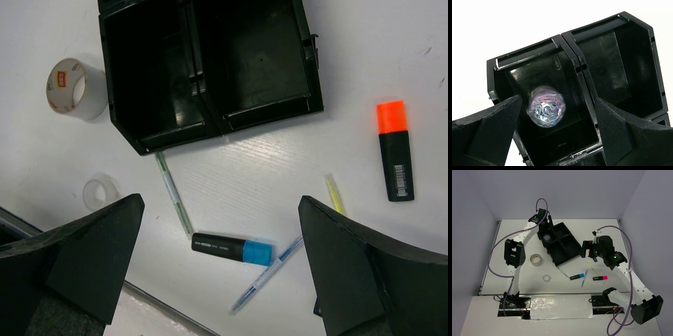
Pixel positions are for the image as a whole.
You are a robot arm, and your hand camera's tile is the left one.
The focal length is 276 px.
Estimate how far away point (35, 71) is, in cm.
49.0
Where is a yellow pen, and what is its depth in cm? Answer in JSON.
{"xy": [335, 193], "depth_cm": 31.1}
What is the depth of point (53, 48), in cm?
47.7
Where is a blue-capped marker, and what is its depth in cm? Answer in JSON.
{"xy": [232, 249], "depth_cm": 33.6}
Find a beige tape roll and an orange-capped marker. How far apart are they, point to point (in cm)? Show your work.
Beige tape roll: at (74, 88), depth ≈ 45.6 cm
Orange-capped marker: at (394, 151), depth ≈ 28.2 cm
Difference in the image plane ≈ 44.7 cm
Depth difference = 45.6 - 28.2 = 17.4 cm
Straight-line distance = sqrt(difference in the image plane^2 + depth difference^2) = sqrt(44.7^2 + 17.4^2) = 48.0 cm
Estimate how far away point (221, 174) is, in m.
0.362
